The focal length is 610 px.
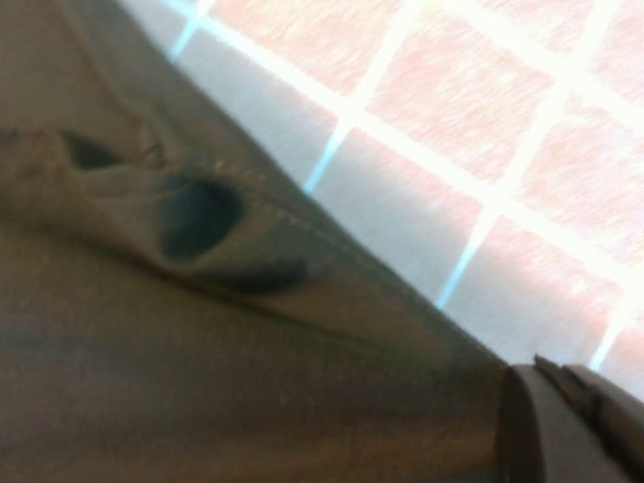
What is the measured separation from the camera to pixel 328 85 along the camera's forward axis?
0.533 ft

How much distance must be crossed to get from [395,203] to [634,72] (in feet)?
0.252

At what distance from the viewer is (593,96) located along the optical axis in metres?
0.169

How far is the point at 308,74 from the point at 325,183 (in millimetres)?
29

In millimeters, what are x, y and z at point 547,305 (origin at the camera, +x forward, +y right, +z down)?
(167, 62, 18)

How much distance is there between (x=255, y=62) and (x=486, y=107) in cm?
6.3

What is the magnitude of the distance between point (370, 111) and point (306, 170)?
0.024 m

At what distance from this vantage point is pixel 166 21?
0.159 metres

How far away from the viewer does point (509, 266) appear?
0.544ft

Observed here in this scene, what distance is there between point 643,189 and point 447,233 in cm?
5.7

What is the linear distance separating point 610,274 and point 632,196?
0.023 m

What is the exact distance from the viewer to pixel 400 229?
0.163 m

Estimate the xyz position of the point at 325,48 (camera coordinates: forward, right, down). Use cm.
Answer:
(16.2, 0.1, -5.1)

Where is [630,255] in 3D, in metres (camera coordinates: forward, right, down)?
(0.169, 0.086, 0.004)

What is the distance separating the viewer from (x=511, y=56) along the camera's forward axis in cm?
16.7

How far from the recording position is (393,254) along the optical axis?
163mm

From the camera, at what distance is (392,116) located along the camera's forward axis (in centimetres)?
16.4

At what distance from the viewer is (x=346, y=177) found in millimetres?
163
